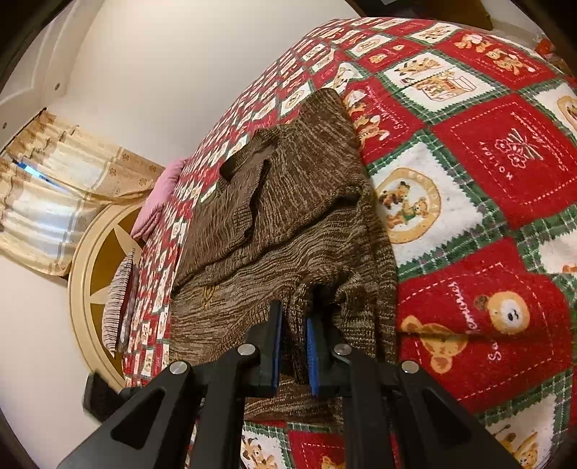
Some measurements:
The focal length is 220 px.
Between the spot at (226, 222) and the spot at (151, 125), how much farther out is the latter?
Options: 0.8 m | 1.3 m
1.3 m
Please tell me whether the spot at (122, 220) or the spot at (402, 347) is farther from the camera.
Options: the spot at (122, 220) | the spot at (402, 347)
the spot at (122, 220)
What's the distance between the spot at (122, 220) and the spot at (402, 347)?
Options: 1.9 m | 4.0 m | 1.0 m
1.9 m
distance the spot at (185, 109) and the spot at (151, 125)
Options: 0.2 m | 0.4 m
0.4 m
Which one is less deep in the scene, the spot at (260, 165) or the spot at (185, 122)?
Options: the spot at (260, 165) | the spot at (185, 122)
the spot at (260, 165)
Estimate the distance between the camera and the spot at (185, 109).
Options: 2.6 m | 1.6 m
1.6 m
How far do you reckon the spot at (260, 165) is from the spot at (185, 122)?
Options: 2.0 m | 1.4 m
2.0 m
